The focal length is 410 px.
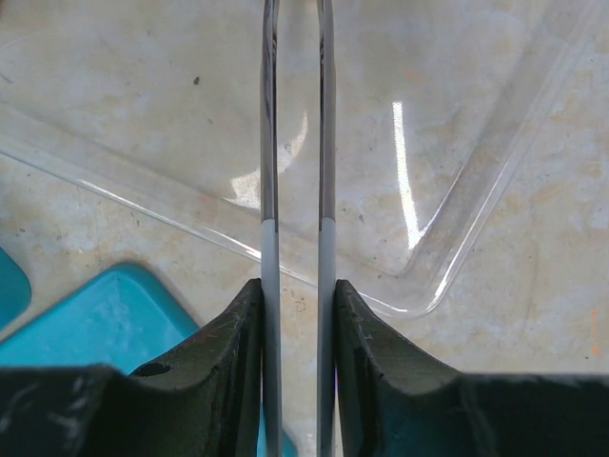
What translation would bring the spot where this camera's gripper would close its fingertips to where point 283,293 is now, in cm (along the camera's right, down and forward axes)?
(-1.2, 1.8, 9.8)

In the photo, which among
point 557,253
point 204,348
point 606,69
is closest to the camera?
point 204,348

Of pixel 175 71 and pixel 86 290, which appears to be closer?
pixel 175 71

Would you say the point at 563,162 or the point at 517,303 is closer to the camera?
the point at 563,162

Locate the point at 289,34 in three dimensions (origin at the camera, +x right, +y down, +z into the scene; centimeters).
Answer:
(-0.8, -10.0, 21.2)

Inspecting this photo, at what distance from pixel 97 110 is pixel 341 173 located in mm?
138

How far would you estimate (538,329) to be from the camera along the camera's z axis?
24.4cm

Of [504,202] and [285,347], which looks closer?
[504,202]

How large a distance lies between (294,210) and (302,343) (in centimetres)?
8.3

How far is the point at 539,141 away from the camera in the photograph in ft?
0.715

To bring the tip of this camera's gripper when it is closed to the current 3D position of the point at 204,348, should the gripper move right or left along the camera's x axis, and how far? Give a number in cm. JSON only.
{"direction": "left", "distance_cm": 2.0}

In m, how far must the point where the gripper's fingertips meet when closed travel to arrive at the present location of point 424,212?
0.111

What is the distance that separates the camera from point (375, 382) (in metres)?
0.063

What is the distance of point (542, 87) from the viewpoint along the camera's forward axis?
8.33 inches

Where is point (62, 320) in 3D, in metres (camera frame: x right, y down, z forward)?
(-0.146, 0.056, 0.249)

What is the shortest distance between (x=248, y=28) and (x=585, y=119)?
18.4 cm

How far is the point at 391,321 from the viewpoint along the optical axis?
9.74 inches

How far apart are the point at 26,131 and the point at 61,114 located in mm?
24

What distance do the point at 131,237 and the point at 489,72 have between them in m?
0.218

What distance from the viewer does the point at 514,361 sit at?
249 mm

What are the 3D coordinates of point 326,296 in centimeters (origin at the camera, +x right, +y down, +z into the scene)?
(0.7, 2.2, 13.5)

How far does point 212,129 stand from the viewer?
22.6 centimetres

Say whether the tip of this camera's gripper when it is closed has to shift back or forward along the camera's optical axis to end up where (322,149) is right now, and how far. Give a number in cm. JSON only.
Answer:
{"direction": "forward", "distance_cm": 7.4}

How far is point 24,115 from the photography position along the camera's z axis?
0.229 m

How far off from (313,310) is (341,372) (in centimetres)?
14.0

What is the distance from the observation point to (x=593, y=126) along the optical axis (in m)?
0.215

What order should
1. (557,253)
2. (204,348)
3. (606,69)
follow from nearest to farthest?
(204,348) < (606,69) < (557,253)
